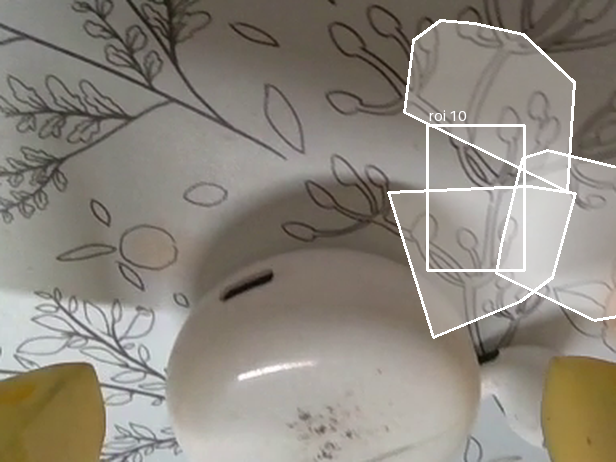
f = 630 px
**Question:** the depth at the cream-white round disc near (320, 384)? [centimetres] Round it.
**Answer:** 9

